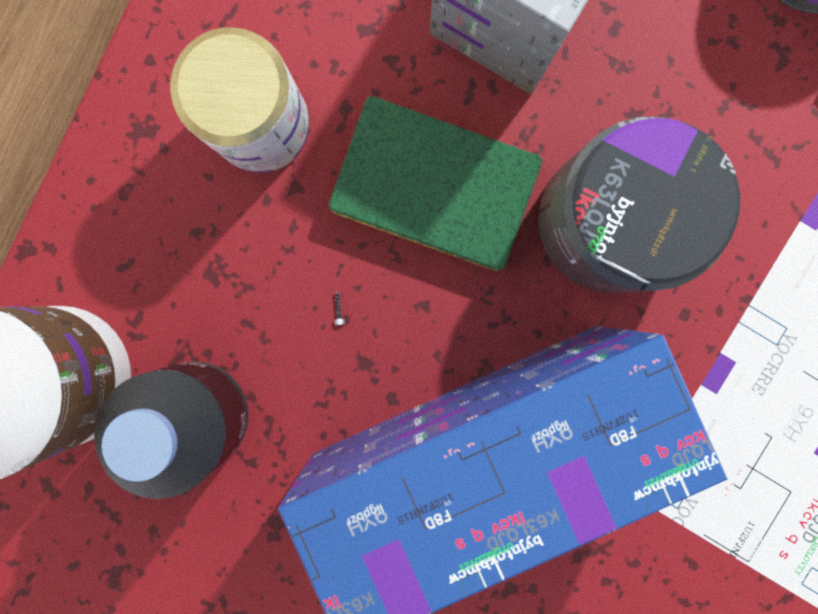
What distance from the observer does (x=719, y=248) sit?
60.1 cm

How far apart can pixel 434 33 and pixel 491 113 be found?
0.172 ft

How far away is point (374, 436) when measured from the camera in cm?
67.8

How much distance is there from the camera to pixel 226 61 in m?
0.614

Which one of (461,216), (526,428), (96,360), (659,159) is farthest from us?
(461,216)

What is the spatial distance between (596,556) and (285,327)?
20.9 centimetres

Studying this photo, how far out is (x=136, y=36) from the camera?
0.748 metres

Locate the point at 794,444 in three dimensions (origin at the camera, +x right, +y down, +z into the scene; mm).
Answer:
(208, 74, 748)

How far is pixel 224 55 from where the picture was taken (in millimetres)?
614

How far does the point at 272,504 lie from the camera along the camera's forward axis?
0.749 meters

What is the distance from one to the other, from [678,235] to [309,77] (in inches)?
9.59

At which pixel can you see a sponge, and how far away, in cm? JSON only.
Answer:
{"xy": [434, 184], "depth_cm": 71.9}

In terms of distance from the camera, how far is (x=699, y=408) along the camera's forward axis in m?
0.748

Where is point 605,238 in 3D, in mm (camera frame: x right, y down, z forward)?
(85, -30, 601)

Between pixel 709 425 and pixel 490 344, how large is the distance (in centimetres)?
12.7

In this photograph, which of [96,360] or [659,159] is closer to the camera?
[659,159]

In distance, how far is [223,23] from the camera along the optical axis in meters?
0.748

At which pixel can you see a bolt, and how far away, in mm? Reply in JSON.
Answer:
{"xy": [339, 311], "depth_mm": 744}

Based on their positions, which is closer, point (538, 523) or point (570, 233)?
point (538, 523)
